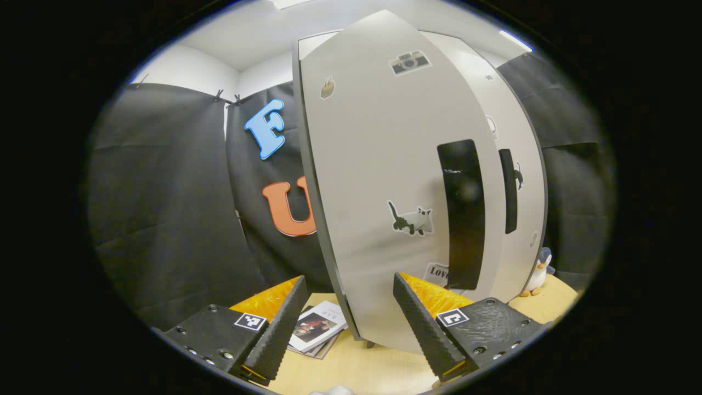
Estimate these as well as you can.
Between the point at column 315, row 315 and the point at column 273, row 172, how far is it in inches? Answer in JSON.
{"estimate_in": 29.6}
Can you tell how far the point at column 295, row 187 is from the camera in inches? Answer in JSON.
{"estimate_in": 32.1}
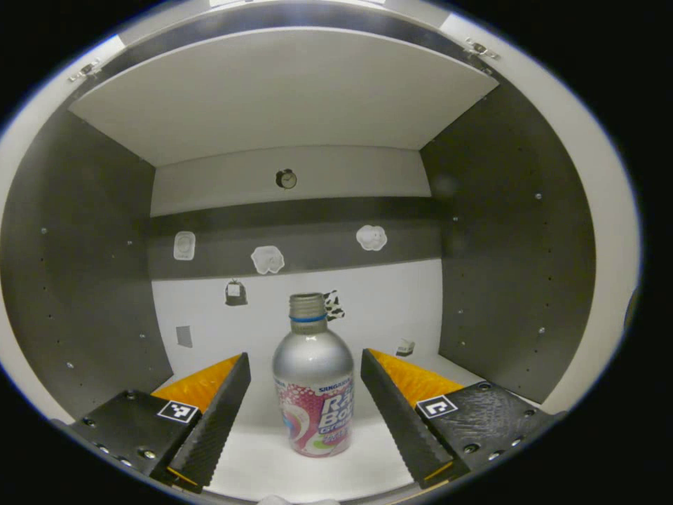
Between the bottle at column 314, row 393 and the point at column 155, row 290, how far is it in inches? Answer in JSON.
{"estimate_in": 12.3}
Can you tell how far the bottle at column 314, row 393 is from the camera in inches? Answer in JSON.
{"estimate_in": 4.9}
